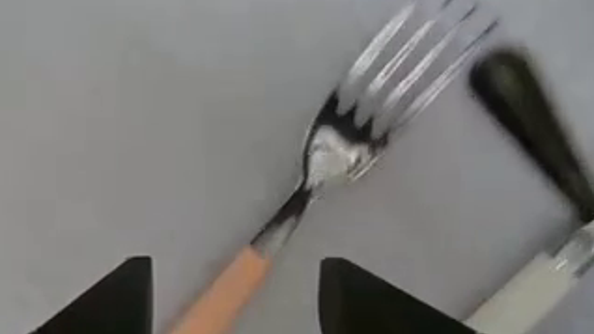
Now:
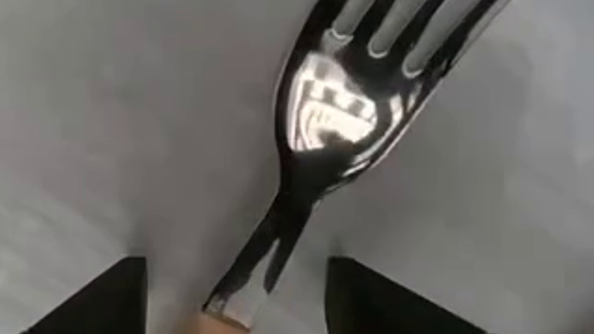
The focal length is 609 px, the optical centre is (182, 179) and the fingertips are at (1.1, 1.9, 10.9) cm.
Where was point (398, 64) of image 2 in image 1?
[369, 132]
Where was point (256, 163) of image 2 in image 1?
[285, 172]
